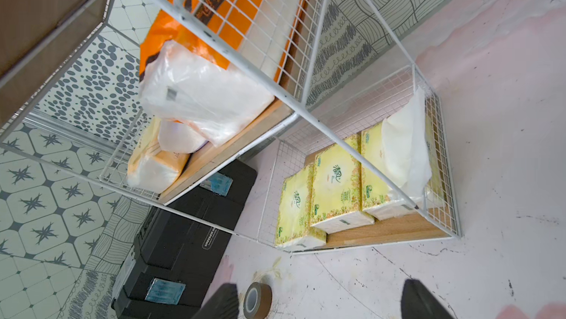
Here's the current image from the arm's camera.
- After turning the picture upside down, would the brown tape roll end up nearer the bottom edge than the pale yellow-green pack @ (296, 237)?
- no
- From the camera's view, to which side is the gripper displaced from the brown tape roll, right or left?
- right
